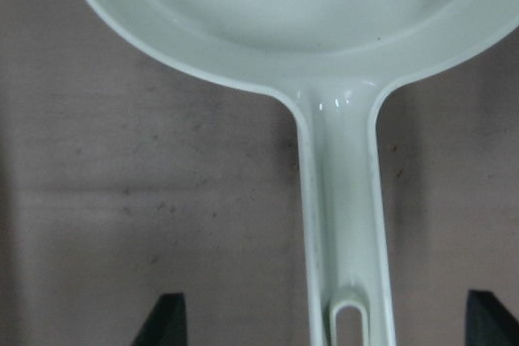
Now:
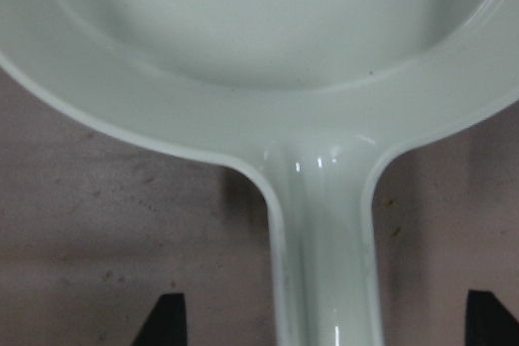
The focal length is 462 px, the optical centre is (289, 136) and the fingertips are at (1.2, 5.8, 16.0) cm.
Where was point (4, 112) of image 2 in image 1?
[84, 70]
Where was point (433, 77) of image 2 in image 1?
[428, 40]
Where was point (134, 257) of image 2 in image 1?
[183, 191]
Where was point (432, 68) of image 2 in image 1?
[428, 33]
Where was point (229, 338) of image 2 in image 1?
[259, 262]
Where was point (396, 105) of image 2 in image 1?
[397, 60]
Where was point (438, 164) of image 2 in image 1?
[435, 116]
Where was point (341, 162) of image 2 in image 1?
[352, 98]
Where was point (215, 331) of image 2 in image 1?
[248, 256]
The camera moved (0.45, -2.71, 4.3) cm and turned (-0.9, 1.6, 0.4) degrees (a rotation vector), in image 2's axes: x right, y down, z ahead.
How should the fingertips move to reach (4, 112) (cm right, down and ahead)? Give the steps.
Same point in image 1: (84, 70)
Lens distortion: small
With the camera's turn undone = (84, 70) rotated by (0.9, -1.6, -0.4) degrees = (67, 63)
Disparity in x = 67 - 4 = 63 px
Pixels from centre = 67 - 289 = -222 px
Depth = (focal length * move right - pixels from centre * move ahead) / disparity = (462 * 0.45 - (-222) * 4.3) / 63 = (207.9 - (-954.6)) / 63 = 1162.5 / 63 = 18.5 cm
Right of the camera = (x - centre x) * depth / focal length = (4 - 289) * 18.5 / 462 = -11.4 cm
Down from the camera = (y - centre y) * depth / focal length = (112 - 136) * 18.5 / 462 = -1.0 cm
Offset = (right, down, depth) - fingertips = (-11.4, -1.0, 18.5) - (1.2, 5.8, 16.0) = (-12.6, -6.8, 2.5) cm
Would closing now pinch that exact spot? no
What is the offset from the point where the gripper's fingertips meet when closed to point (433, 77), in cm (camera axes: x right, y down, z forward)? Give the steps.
Same point in image 1: (428, 40)
Lens distortion: small
With the camera's turn undone = (428, 40) rotated by (0.9, -1.6, -0.4) degrees = (414, 32)
Disparity in y = 32 - 77 = -45 px
Pixels from centre = 32 - 136 = -104 px
Depth = (focal length * move down - pixels from centre * move ahead) / disparity = (462 * (-2.71) - (-104) * 4.3) / (-45) = (-1252.02 - (-447.2)) / (-45) = -804.82 / (-45) = 17.9 cm
Right of the camera = (x - centre x) * depth / focal length = (433 - 289) * 17.9 / 462 = 5.6 cm
Down from the camera = (y - centre y) * depth / focal length = (77 - 136) * 17.9 / 462 = -2.3 cm
Offset = (right, down, depth) - fingertips = (5.6, -2.3, 17.9) - (1.2, 5.8, 16.0) = (4.4, -8.1, 1.9) cm
Would closing now pinch that exact spot? no
